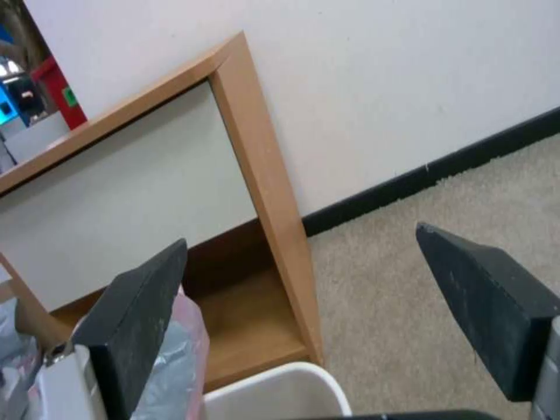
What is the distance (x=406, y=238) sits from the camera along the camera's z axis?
2.339 ft

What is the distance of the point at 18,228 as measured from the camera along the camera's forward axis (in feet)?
1.303

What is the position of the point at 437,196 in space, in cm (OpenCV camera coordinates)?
(42.7, -3.3, 77.6)

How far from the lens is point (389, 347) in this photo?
54.3 cm

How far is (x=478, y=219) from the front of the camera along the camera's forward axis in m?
0.670

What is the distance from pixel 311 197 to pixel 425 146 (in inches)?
12.73

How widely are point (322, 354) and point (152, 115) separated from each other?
0.456m

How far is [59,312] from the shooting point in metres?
0.469

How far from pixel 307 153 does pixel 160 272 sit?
673mm

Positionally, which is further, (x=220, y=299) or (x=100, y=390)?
(x=220, y=299)

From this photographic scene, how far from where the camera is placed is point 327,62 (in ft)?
2.215

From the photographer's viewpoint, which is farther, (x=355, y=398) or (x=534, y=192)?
(x=534, y=192)

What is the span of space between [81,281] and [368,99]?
665 millimetres

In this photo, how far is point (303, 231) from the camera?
2.530 feet

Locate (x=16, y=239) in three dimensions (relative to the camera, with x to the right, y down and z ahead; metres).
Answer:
(-0.379, 0.029, 0.404)

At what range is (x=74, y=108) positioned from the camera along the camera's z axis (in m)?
0.820

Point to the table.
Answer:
(256, 157)
